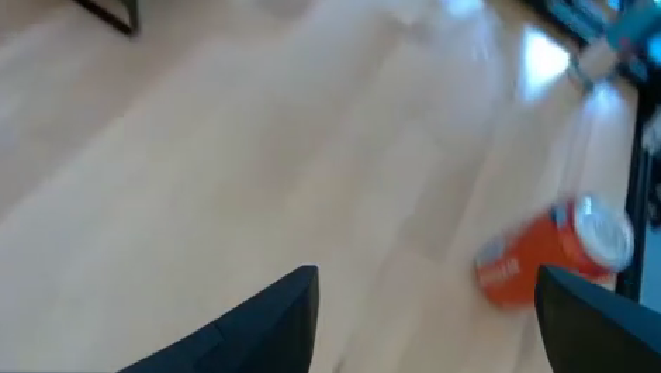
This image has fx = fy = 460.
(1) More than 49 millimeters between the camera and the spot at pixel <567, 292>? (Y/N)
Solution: Y.
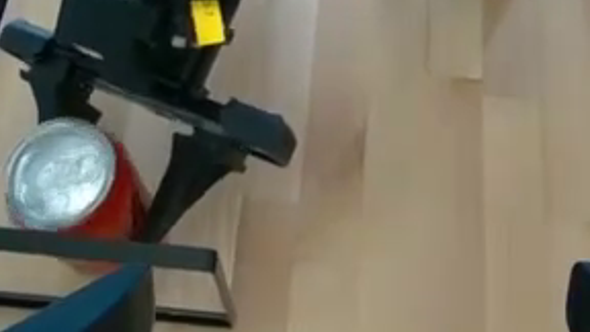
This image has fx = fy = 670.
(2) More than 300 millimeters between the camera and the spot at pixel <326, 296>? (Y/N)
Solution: Y.
